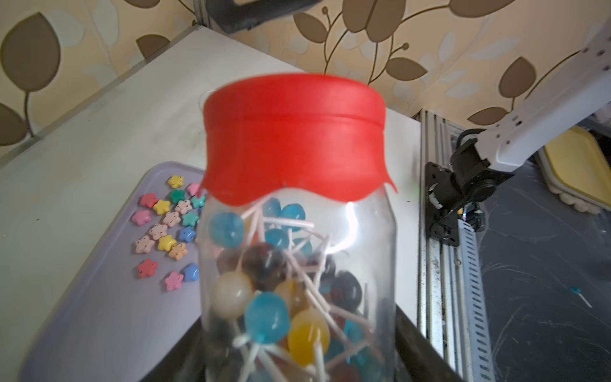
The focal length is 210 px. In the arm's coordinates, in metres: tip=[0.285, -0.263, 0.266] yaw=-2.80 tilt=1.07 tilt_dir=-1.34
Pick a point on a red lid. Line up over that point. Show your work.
Red lid: pixel (296, 129)
Where the gripper would land: (272, 332)
Error right in the picture ~ -0.014 m (as if seen from straight overhead; perspective puts the point's pixel right of the landing spot)
Error up in the picture ~ 0.032 m
Picture right, in the arm's axes = (cos(yaw), sin(yaw)) = (cos(-2.80), sin(-2.80)) = (-0.942, -0.335)
Picture up, in the arm's axes = (-sin(yaw), cos(yaw)) = (0.335, -0.942)
Move = error right * picture right + error up * picture up = -0.014 * (-0.942, -0.335) + 0.032 * (0.335, -0.942) = (0.024, -0.025) m
Target = tip + move = (0.285, -0.263) + (0.024, -0.025) = (0.309, -0.288) m
Length of the move = sqrt(0.024**2 + (-0.025)**2) = 0.035 m
Lined up before moving (within 0.02 m)? 0.035 >= 0.02, so no
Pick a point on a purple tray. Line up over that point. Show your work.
Purple tray: pixel (117, 322)
Where the gripper would land: (272, 332)
Error right in the picture ~ -0.195 m
Error up in the picture ~ 0.009 m
Picture right, in the arm's axes = (cos(yaw), sin(yaw)) = (cos(-2.80), sin(-2.80)) = (-0.942, -0.335)
Picture up, in the arm's axes = (-sin(yaw), cos(yaw)) = (0.335, -0.942)
Move = error right * picture right + error up * picture up = -0.195 * (-0.942, -0.335) + 0.009 * (0.335, -0.942) = (0.187, 0.057) m
Target = tip + move = (0.285, -0.263) + (0.187, 0.057) = (0.472, -0.206) m
Length of the move = sqrt(0.187**2 + 0.057**2) = 0.195 m
Lined up before moving (within 0.02 m)? 0.195 >= 0.02, so no
